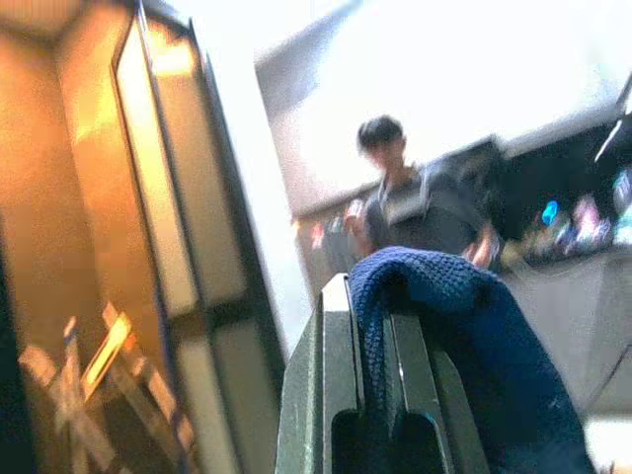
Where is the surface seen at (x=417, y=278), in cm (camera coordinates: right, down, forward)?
(2.1, 1.0, 8.3)

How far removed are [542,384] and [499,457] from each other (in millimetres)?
19

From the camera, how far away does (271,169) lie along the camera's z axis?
1.296 metres

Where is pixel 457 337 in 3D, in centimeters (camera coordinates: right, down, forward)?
(3.1, 2.4, 8.7)

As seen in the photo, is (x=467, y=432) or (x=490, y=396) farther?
(x=490, y=396)

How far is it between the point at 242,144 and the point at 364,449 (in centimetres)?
122.4

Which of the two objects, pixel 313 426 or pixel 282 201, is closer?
pixel 313 426

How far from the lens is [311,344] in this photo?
80mm

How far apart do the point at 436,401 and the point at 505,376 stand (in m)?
0.030

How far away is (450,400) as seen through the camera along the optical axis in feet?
0.224

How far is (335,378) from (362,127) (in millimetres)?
1230

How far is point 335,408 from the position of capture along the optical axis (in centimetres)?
6.5

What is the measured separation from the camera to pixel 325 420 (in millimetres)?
64

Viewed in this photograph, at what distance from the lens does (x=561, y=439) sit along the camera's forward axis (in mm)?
86

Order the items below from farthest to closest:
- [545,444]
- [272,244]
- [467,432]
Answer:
[272,244]
[545,444]
[467,432]

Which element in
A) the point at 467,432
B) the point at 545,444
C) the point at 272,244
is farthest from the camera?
the point at 272,244

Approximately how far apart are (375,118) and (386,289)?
120.8cm

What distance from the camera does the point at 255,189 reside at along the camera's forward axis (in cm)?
121.3

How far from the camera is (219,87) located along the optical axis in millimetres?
1241

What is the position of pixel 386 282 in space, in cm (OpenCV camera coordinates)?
(1.5, 1.1, 8.5)

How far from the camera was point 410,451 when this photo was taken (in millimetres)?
66

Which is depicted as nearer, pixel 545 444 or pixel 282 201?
pixel 545 444

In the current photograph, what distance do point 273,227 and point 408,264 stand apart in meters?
1.144
